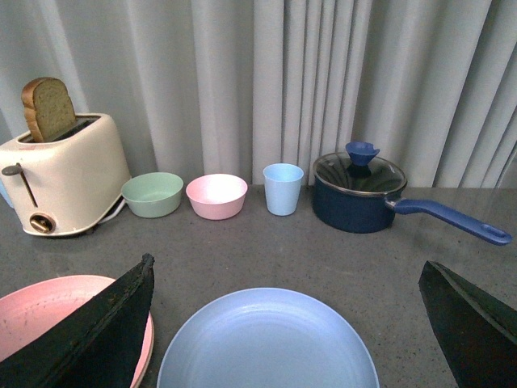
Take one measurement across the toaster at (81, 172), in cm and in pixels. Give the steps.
Actual span ≈ 21.1 cm
Edge pixels: (10, 197), (125, 157)
Span in pixels = √((125 - 10)² + (197 - 157)²) = 122 px
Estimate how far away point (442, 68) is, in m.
0.595
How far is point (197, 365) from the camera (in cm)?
35.2
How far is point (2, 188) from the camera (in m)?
0.541
